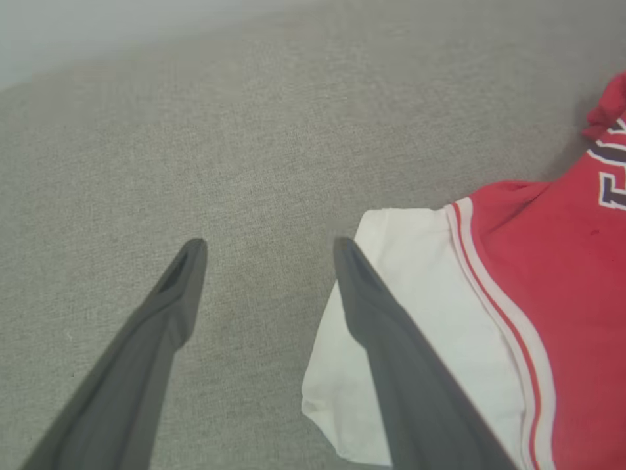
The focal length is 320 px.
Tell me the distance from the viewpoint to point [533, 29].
Approx. 285 mm.
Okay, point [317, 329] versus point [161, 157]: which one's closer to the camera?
Point [317, 329].
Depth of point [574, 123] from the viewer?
Approx. 245 mm.
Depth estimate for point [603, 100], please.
Approx. 219 mm.
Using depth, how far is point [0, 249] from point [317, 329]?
Approx. 249 mm.
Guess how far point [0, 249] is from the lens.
Approx. 219 mm.
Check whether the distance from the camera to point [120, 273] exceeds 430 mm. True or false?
False.
